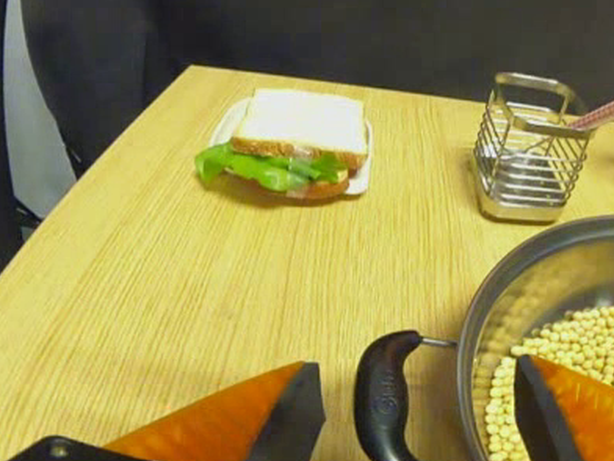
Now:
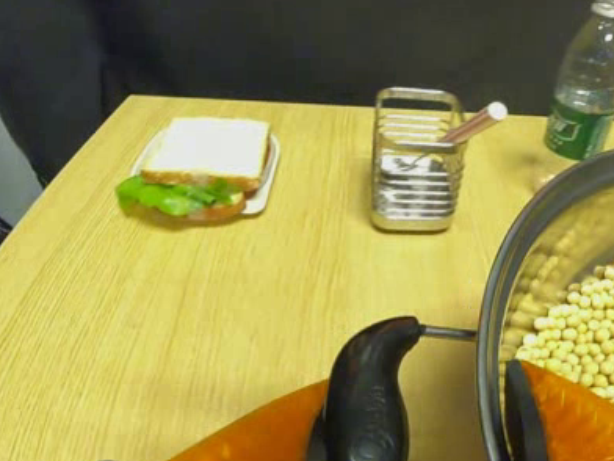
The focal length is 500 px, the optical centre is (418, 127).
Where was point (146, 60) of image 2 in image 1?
[203, 33]
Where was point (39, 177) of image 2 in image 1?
[71, 148]
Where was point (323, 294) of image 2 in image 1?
[446, 284]
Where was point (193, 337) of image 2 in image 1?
[304, 330]
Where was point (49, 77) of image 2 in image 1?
[92, 41]
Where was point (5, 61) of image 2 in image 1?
[49, 19]
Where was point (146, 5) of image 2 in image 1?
out of view
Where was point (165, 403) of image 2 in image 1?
hidden
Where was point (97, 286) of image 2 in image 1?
[178, 267]
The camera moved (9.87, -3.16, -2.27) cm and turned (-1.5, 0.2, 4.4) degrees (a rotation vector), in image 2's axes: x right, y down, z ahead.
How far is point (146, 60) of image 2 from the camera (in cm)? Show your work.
In image 1: (203, 33)
Lens distortion: too large to triangulate
Depth by eye ~ 70.6 cm
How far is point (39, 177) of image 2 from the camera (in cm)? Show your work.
In image 1: (71, 148)
Lens distortion: too large to triangulate
Depth by eye ~ 69.6 cm
